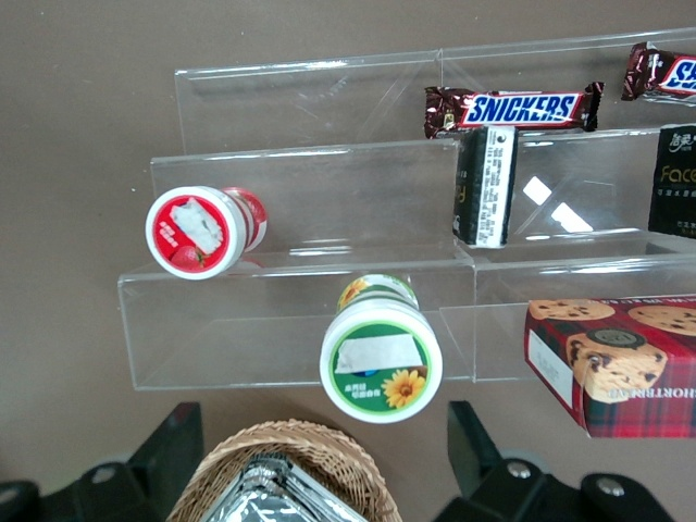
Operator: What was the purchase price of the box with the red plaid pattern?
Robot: The purchase price cannot be determined from the photo.
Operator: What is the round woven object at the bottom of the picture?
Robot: A wicker basket
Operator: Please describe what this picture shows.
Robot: The picture shows a clear tiered display stand holding chocolate bars, dark packages and round-lidded containers, with a plaid cookie box, a wicker basket holding a silver package, and black gripper fingers in the foreground.
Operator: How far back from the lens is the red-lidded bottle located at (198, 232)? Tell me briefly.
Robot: 241 millimeters, roughly.
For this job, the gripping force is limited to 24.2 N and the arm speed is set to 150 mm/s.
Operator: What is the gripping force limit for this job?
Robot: 24.2 N
